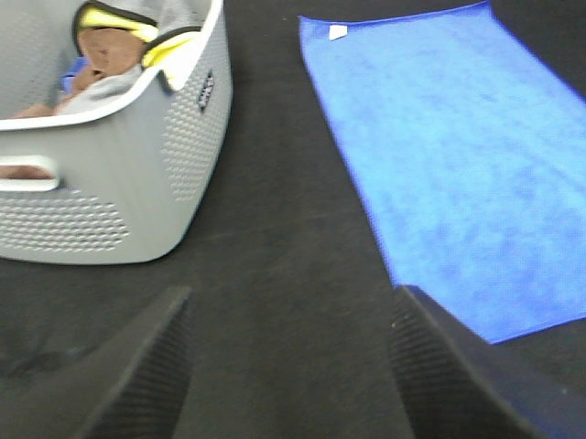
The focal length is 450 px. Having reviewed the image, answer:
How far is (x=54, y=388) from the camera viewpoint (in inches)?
2.85

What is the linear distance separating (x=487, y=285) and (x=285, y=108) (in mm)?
343

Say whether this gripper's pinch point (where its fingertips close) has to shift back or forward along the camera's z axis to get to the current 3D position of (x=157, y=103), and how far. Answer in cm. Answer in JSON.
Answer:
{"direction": "forward", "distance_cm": 24.6}

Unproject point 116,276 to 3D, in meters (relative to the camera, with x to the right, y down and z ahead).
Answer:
(-0.173, 0.076, 0.449)

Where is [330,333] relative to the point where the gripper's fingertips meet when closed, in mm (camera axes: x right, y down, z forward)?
(35, 87, 279)

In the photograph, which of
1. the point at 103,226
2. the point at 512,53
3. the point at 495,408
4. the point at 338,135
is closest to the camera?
the point at 495,408

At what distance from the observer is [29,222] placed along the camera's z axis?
407 mm

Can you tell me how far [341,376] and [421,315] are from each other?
0.30 metres

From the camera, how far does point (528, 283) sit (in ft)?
1.39

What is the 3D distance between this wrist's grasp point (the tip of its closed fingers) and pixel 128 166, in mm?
279

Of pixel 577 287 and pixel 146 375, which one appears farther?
pixel 577 287

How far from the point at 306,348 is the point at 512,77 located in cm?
49.0

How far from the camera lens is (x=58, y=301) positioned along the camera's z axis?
433mm

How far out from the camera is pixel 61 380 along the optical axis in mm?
75

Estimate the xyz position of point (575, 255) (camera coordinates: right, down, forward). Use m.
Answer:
(0.276, 0.055, 0.443)

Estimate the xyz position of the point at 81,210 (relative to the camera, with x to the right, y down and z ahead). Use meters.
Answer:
(-0.179, 0.010, 0.388)

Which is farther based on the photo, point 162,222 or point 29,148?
point 162,222

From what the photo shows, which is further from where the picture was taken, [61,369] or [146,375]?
[61,369]

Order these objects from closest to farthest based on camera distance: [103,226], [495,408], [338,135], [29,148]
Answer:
[495,408] → [29,148] → [103,226] → [338,135]

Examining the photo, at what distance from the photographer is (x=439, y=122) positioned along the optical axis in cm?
58.4

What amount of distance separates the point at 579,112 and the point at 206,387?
0.55m

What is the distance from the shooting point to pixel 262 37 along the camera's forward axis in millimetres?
755

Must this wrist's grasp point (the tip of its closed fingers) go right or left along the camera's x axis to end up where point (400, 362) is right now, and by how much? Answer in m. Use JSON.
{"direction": "right", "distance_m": 0.027}

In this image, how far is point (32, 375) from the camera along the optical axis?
385mm

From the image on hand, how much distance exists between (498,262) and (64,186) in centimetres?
39.7

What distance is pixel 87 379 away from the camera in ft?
0.24
